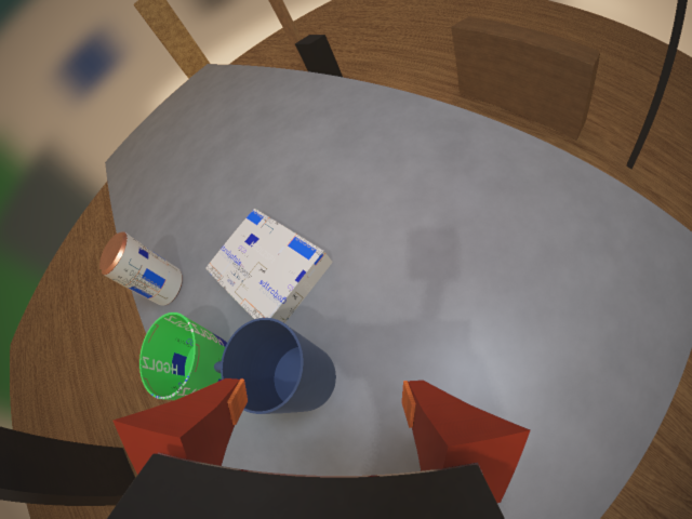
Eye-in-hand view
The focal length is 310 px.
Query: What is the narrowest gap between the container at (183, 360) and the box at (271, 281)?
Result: 0.05 metres
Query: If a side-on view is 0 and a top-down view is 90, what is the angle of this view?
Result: 56 deg
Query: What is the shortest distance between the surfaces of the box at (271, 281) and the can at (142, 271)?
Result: 0.07 metres
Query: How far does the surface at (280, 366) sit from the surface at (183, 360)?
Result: 0.15 metres
